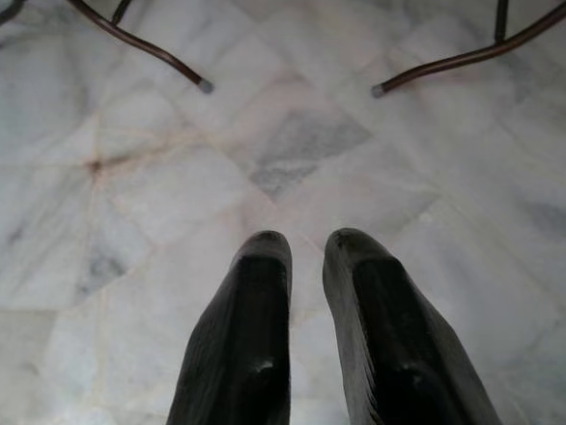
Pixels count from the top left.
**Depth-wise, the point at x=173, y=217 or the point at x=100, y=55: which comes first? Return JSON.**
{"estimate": "point at x=173, y=217"}

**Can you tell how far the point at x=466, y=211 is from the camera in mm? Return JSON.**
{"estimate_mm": 802}

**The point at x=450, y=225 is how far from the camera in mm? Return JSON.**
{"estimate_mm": 790}

